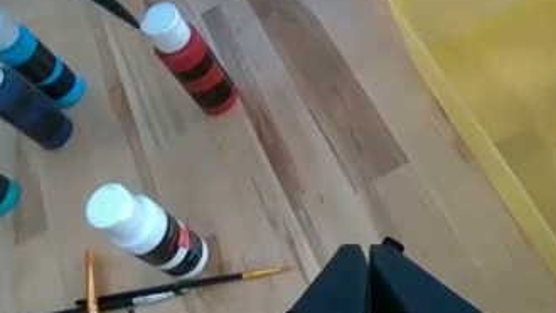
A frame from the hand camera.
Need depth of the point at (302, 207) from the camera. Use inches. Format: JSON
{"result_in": 15.1}

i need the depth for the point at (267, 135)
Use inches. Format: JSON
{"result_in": 16.6}

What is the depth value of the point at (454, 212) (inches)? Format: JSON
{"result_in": 13.7}

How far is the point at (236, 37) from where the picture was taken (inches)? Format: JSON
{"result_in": 18.9}

